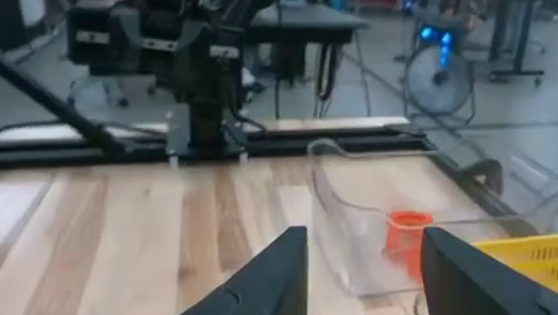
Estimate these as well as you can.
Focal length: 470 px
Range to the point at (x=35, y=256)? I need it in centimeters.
It's about 51.9 centimeters away.

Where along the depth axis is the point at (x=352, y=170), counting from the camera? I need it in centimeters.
72.1 centimeters or so.

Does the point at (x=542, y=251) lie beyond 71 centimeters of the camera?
no

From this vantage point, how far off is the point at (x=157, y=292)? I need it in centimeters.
Its depth is about 46.4 centimeters.

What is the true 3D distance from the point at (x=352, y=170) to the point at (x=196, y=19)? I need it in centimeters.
Estimated: 32.3 centimeters.

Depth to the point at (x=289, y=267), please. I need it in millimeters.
Around 82 millimeters.

